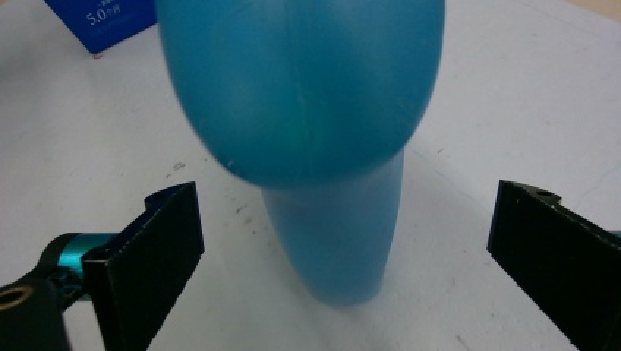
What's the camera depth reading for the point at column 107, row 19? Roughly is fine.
0.31 meters
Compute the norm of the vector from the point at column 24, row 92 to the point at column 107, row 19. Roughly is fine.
0.11 meters
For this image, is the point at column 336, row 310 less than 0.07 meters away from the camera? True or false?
false
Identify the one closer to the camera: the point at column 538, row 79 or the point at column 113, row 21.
the point at column 538, row 79
